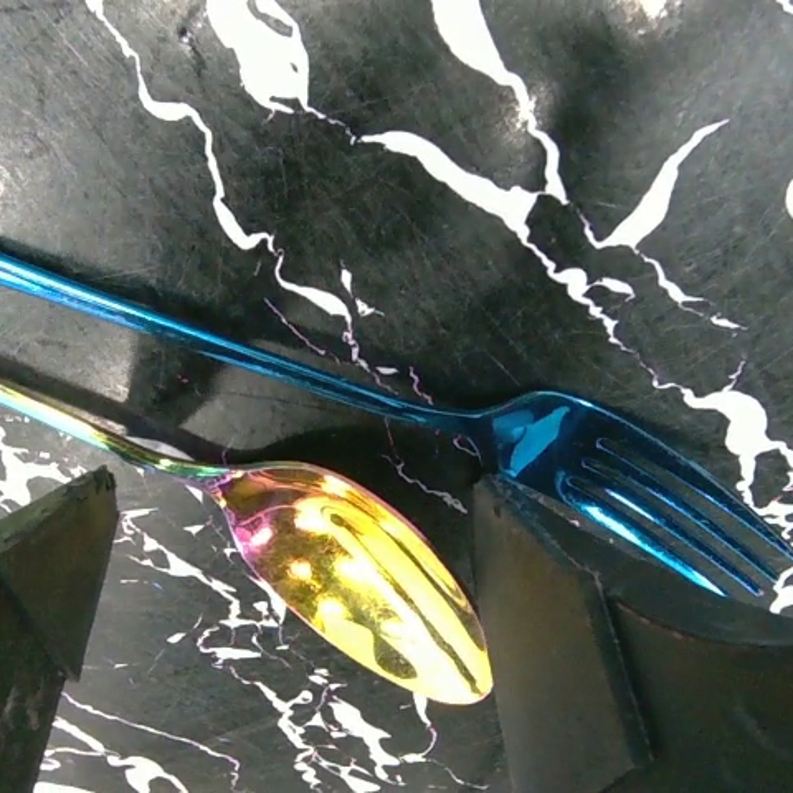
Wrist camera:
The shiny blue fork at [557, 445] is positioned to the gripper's right.
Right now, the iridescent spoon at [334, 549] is 1.6 centimetres from the gripper tips.
